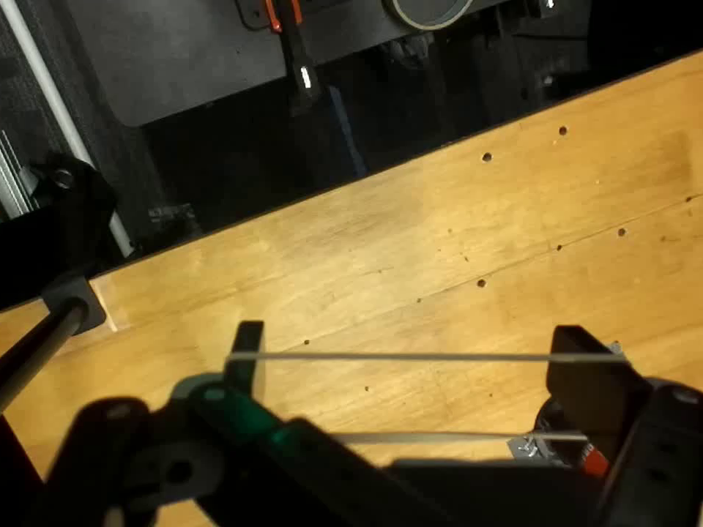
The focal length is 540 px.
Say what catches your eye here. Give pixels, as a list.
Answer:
- band (365, 357)
- cup (594, 462)

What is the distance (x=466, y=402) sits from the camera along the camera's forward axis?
61.8 centimetres

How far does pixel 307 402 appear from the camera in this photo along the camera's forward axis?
23.15 inches

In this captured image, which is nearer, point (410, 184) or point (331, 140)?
point (410, 184)

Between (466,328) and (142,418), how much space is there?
521mm

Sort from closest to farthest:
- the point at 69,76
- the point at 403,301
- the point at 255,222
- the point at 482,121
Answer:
the point at 255,222
the point at 403,301
the point at 69,76
the point at 482,121

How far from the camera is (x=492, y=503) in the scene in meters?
0.09

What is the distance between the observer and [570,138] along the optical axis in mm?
558

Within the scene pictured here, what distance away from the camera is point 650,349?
2.093ft

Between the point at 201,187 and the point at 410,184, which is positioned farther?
the point at 201,187

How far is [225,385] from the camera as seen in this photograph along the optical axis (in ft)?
0.38

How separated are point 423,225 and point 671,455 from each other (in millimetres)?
470

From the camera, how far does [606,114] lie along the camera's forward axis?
21.93 inches

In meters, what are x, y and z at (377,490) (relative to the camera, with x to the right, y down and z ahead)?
(0.004, 0.033, 0.080)

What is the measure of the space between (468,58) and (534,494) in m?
1.40

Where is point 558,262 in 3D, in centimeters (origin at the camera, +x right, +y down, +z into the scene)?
(21.9, -0.1, 59.2)

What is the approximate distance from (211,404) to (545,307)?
550mm

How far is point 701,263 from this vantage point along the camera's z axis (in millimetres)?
619
